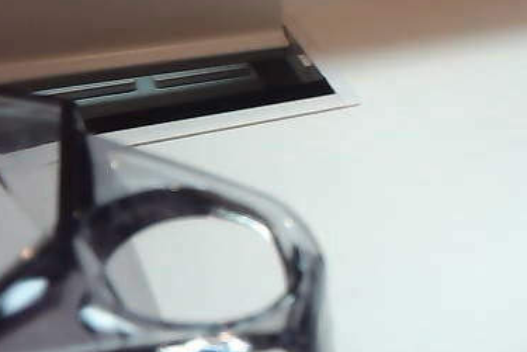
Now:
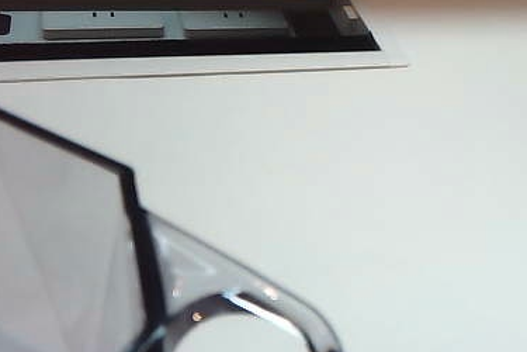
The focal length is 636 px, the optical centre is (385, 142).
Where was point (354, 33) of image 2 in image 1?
[310, 79]
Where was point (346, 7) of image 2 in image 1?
[300, 56]
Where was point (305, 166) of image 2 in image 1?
[286, 204]
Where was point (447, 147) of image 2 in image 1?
[399, 171]
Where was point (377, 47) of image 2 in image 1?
[331, 90]
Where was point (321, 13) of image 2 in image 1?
[279, 64]
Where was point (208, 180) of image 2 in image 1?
[210, 227]
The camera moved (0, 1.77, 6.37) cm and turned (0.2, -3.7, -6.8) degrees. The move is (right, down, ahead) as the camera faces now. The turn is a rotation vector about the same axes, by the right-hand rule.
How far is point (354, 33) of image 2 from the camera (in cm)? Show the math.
In image 1: (310, 79)
Lens distortion: small
With the camera's turn undone = (310, 79) rotated by (-0.2, 3.7, 6.8) degrees = (359, 76)
Shift in y = 76 - 33 = 43 px
Pixels from centre = 76 - 142 = -66 px
Depth = (focal length * move down - pixels from centre * move ahead) / shift = (636 * 1.77 - (-66) * 6.37) / 43 = (1125.72 - (-420.42)) / 43 = 1546.14 / 43 = 36.0 cm
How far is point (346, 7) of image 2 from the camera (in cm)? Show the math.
In image 1: (300, 56)
Lens distortion: small
With the camera's turn undone = (300, 56) rotated by (-0.2, 3.7, 6.8) degrees = (352, 52)
Shift in y = 52 - 7 = 45 px
Pixels from centre = 52 - 142 = -90 px
Depth = (focal length * move down - pixels from centre * move ahead) / shift = (636 * 1.77 - (-90) * 6.37) / 45 = (1125.72 - (-573.3)) / 45 = 1699.02 / 45 = 37.8 cm
